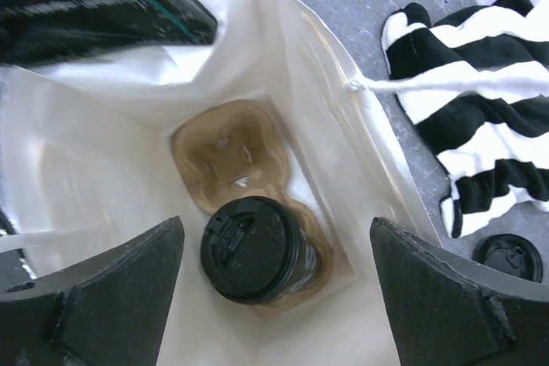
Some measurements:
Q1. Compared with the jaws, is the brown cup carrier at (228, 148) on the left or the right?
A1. left

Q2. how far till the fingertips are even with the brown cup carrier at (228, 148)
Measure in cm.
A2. about 18.8 cm

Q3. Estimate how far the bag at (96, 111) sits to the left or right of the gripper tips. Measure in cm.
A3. left 19.2 cm

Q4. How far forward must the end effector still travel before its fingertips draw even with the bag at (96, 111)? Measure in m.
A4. about 0.200 m

